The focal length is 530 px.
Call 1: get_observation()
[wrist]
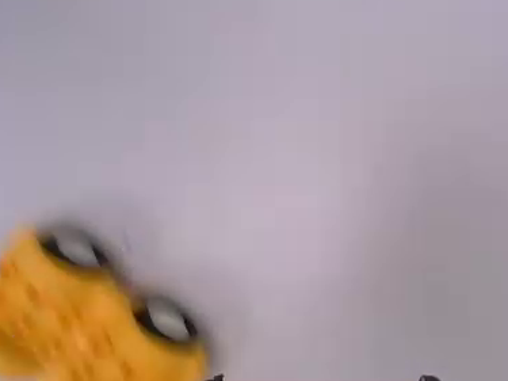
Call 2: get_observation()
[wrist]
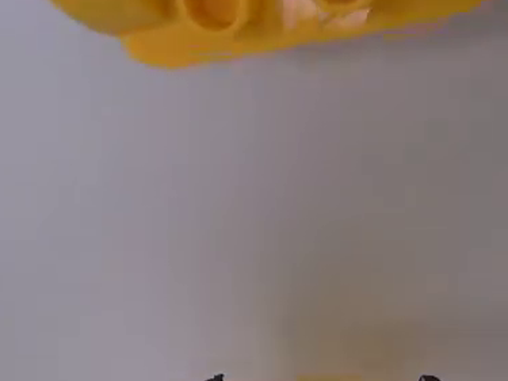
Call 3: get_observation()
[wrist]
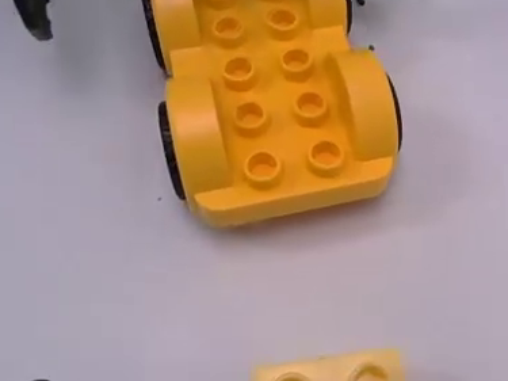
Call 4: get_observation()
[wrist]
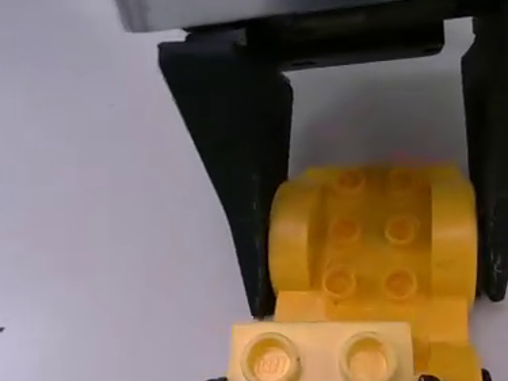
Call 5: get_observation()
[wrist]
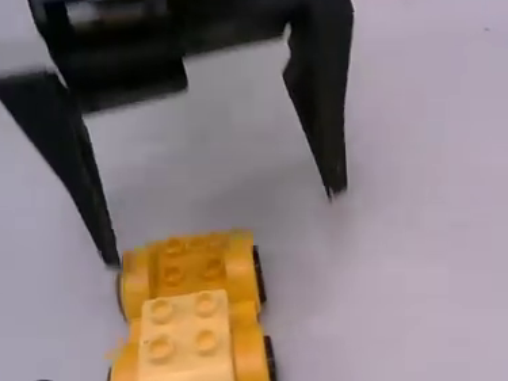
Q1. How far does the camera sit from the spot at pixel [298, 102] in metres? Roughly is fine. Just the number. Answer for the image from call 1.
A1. 0.21

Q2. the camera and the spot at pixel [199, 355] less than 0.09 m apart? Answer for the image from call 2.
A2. nope

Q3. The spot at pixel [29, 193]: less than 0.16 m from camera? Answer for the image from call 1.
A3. nope

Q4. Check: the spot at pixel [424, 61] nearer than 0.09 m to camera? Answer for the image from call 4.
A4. nope

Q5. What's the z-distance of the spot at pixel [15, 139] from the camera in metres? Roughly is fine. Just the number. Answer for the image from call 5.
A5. 0.36

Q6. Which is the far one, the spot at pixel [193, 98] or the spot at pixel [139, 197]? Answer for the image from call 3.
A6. spot at pixel [139, 197]

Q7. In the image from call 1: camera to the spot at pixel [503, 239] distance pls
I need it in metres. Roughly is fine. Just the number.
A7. 0.19

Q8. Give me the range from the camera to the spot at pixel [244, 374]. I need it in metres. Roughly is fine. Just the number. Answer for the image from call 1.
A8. 0.22

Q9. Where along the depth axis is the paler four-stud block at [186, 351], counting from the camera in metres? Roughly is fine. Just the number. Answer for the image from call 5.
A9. 0.18

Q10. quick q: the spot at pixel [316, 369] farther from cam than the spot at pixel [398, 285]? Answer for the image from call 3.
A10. nope

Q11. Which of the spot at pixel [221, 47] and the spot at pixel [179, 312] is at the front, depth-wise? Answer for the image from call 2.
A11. spot at pixel [221, 47]

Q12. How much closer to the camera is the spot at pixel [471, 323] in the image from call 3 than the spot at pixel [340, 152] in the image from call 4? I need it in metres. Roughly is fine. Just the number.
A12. 0.06

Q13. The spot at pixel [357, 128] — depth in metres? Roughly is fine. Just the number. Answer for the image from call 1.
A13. 0.20

